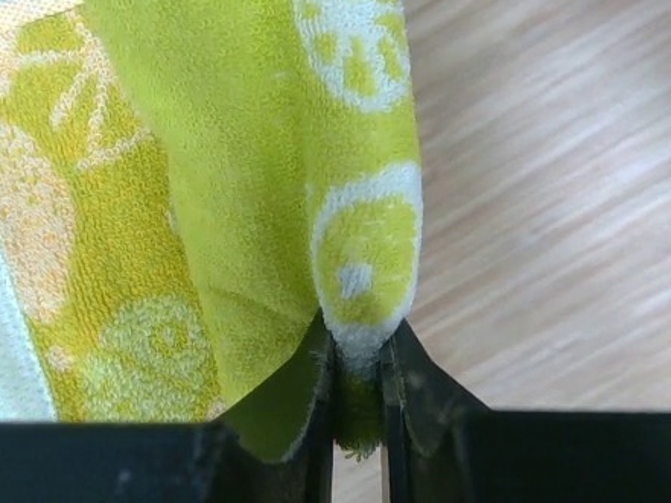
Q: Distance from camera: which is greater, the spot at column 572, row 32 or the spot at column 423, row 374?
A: the spot at column 572, row 32
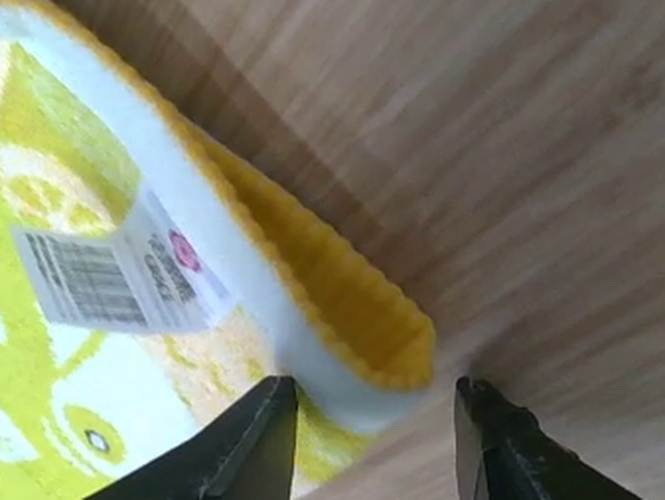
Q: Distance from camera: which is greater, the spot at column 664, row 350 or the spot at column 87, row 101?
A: the spot at column 87, row 101
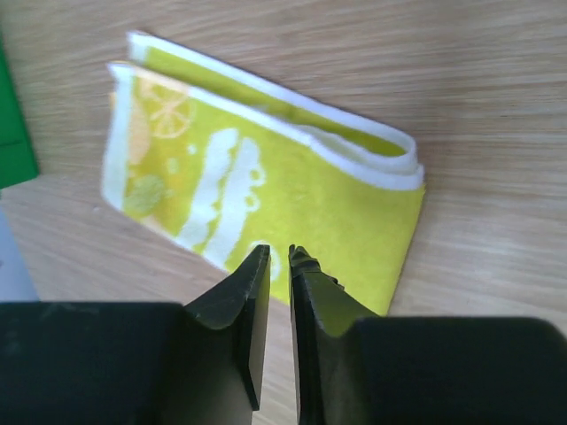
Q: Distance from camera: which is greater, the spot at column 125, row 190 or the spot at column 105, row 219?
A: the spot at column 105, row 219
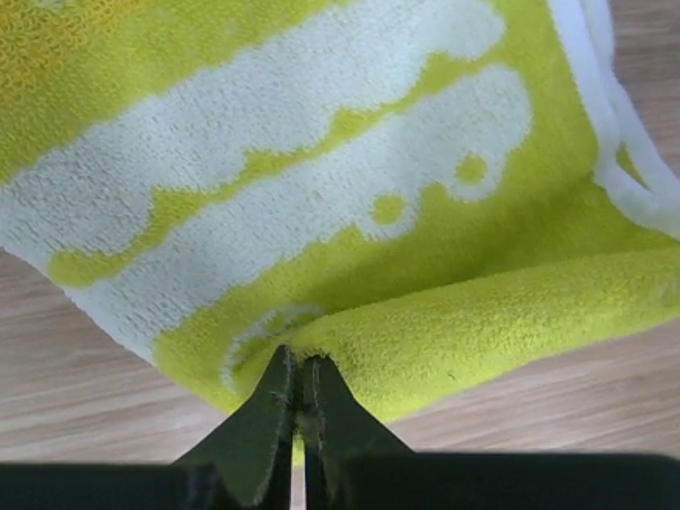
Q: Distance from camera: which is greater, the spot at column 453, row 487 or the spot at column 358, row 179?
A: the spot at column 358, row 179
